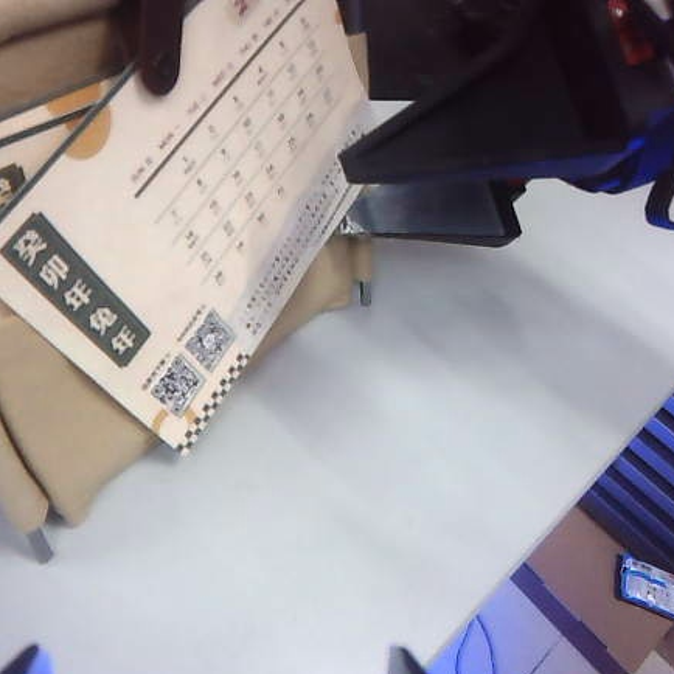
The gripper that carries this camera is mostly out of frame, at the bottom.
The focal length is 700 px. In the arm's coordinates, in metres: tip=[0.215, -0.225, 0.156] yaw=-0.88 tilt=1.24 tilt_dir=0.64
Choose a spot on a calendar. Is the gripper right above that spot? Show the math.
Calendar: at (163, 239)
Where the gripper would land: below the image
Error right in the image ~ -0.025 m
Error up in the image ~ 0.145 m
Image right, in the arm's axes = (cos(yaw), sin(yaw)) = (cos(-0.88), sin(-0.88)) = (0.637, -0.771)
Image up, in the arm's axes = (-sin(yaw), cos(yaw)) = (0.771, 0.637)
Move = error right * image right + error up * image up = -0.025 * (0.637, -0.771) + 0.145 * (0.771, 0.637) = (0.096, 0.112) m
Target = tip + move = (0.215, -0.225) + (0.096, 0.112) = (0.311, -0.113) m
Distance to move = sqrt(0.096**2 + 0.112**2) = 0.148 m
Lined up (within 0.02 m)? 0.148 >= 0.02, so no
